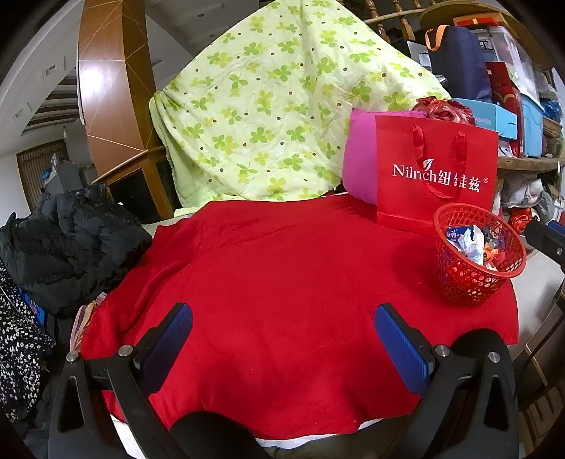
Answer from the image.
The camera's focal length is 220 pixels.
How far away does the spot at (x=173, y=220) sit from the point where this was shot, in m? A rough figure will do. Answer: 0.95
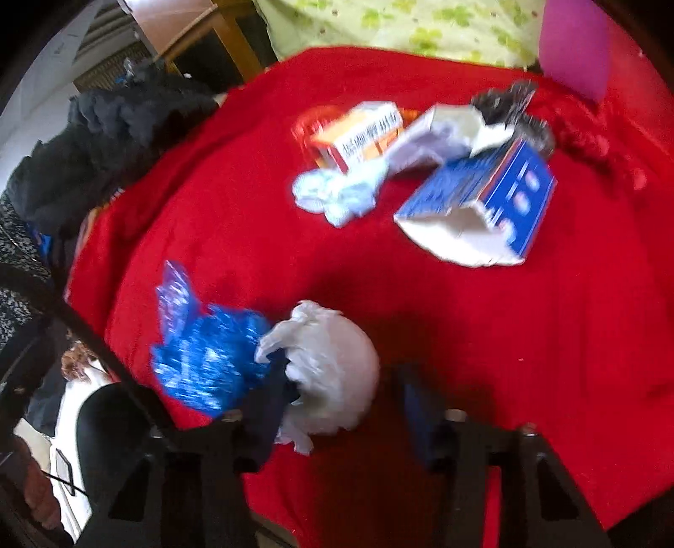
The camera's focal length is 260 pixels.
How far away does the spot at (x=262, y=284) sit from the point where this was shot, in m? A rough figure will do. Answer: 0.19
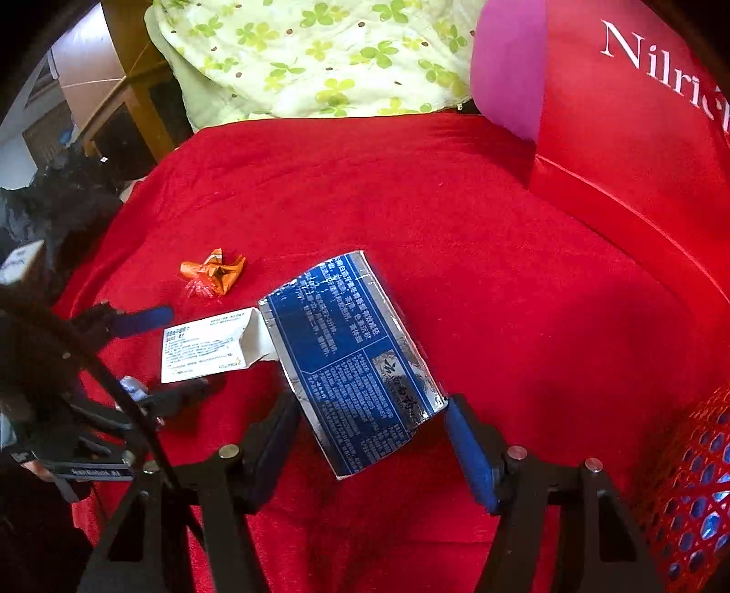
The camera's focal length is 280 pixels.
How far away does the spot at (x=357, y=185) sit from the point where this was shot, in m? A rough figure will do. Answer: 0.28
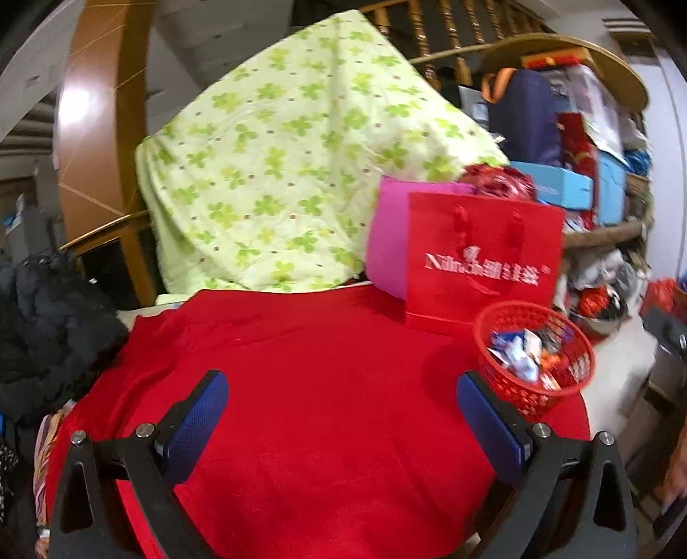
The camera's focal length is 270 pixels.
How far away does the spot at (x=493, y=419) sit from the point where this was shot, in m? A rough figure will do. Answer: 0.07
